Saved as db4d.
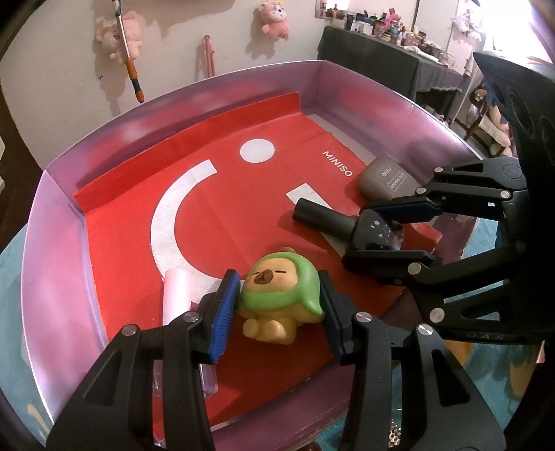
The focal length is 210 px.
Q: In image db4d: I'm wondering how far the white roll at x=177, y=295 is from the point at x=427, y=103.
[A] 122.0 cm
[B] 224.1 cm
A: [B]
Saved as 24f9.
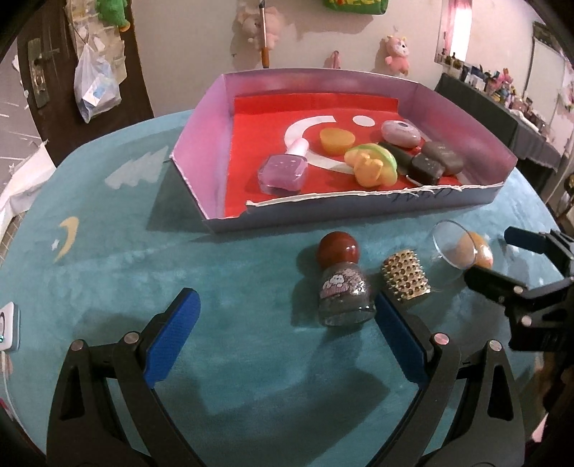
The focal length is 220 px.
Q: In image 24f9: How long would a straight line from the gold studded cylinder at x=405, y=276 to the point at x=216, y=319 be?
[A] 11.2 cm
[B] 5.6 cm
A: [A]
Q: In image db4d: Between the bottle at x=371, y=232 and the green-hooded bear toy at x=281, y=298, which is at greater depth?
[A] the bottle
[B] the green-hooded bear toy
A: [A]
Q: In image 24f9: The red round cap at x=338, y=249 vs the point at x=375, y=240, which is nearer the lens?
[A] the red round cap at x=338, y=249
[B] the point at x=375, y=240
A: [A]
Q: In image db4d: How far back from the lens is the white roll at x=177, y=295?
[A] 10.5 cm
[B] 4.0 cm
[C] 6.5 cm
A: [A]
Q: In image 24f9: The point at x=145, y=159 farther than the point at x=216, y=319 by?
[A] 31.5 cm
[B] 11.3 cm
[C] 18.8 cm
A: [B]
